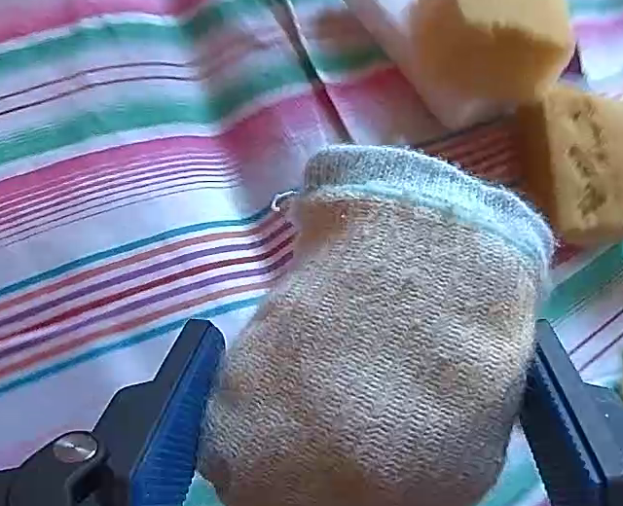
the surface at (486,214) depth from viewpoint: 10.8 cm
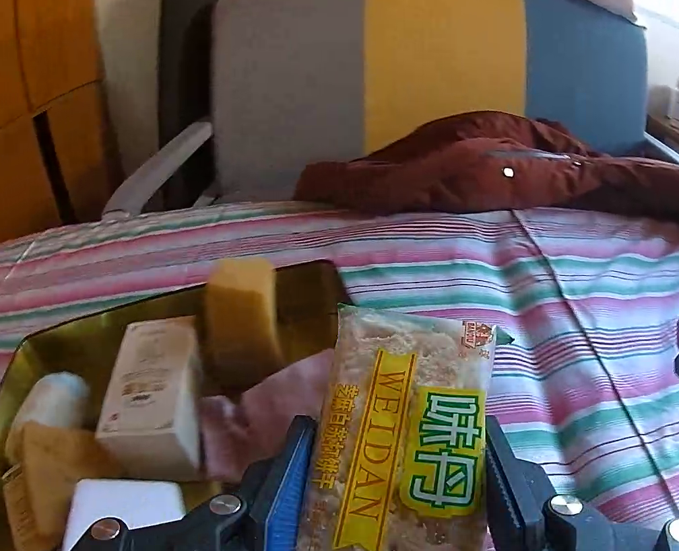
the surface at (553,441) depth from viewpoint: 22.2 cm
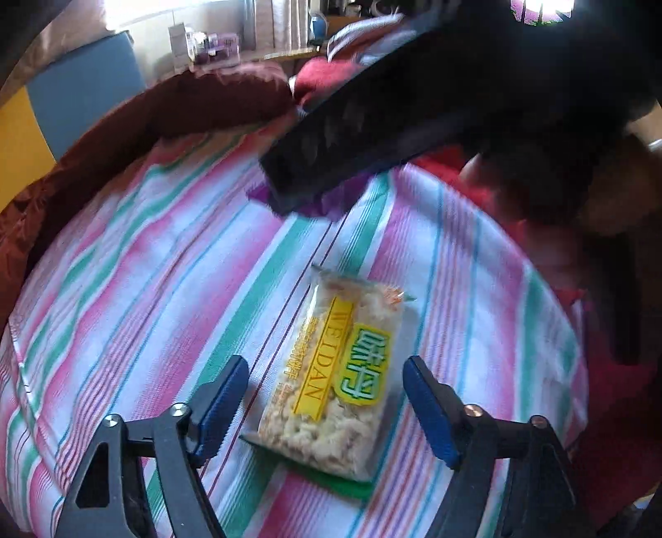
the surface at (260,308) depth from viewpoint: 14.3 cm
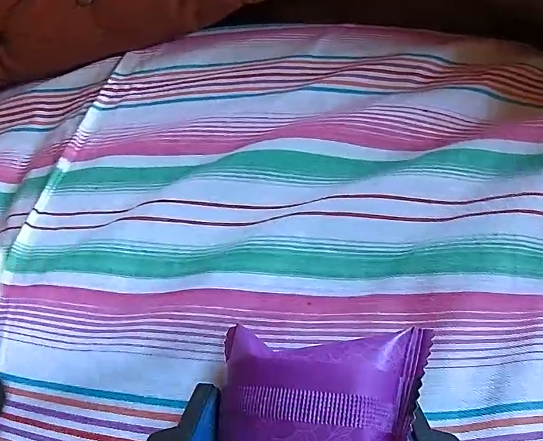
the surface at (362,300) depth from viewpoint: 13.1 cm
